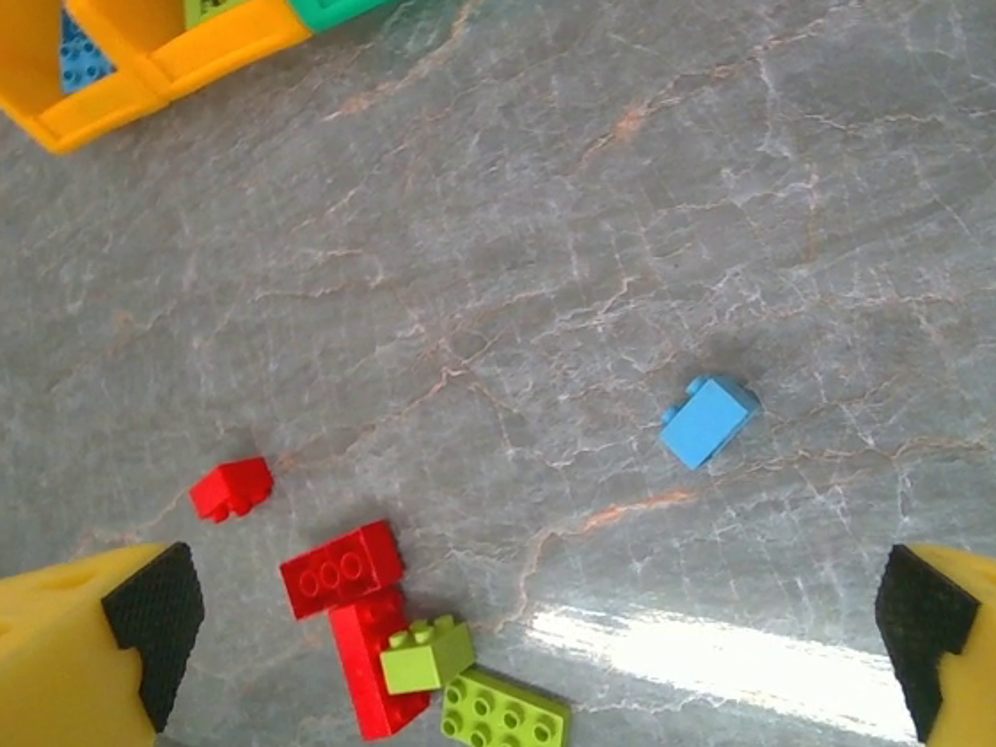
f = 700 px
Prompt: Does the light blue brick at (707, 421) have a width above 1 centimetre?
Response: Yes

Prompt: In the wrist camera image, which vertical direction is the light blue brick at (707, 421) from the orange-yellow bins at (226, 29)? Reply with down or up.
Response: Down

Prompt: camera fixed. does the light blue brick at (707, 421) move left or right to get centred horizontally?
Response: Left

